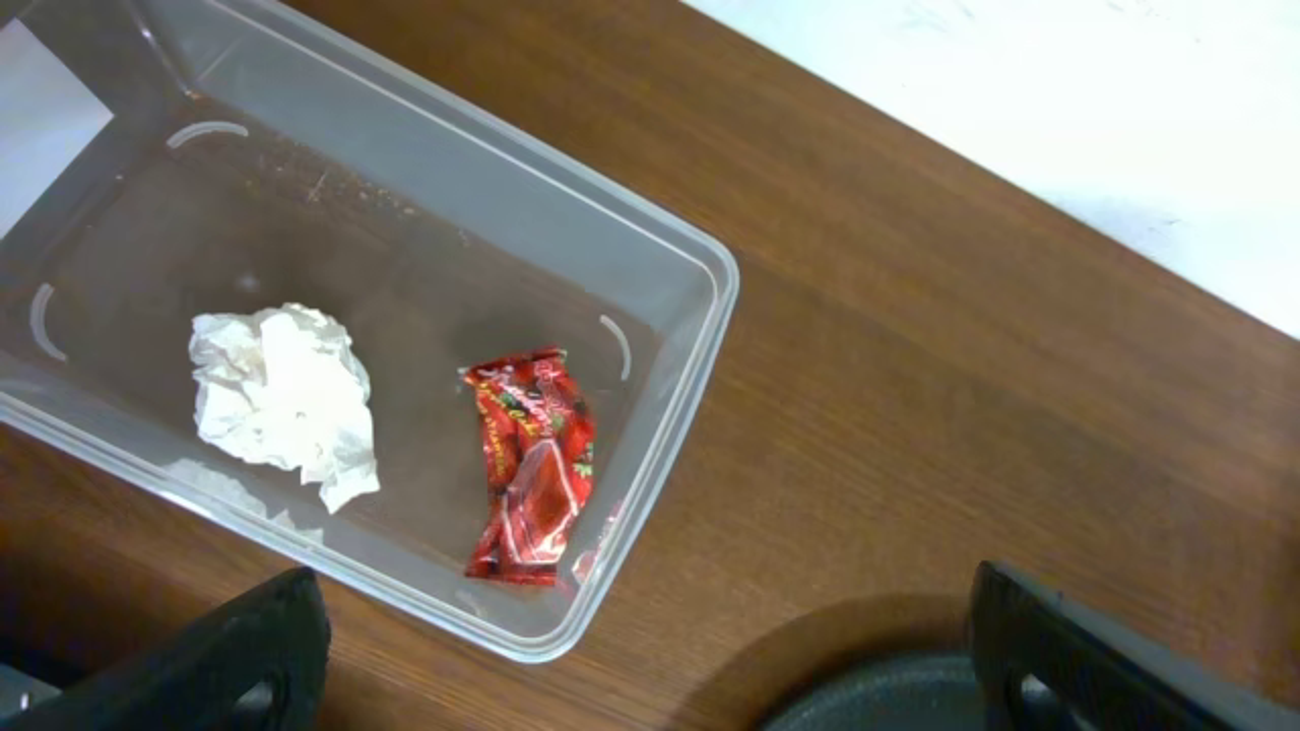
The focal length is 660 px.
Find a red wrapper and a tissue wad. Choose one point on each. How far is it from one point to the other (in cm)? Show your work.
Red wrapper: pixel (535, 417), depth ≈ 32.2 cm
Tissue wad: pixel (281, 413), depth ≈ 29.4 cm
Difference in the image plane ≈ 11.0 cm
Depth difference = 32.2 - 29.4 = 2.8 cm
Straight-line distance = √(difference in the image plane² + depth difference²) = √(11.0² + 2.8²) = 11.4 cm
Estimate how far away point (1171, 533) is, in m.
0.417
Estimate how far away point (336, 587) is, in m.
0.311
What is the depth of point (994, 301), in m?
0.433
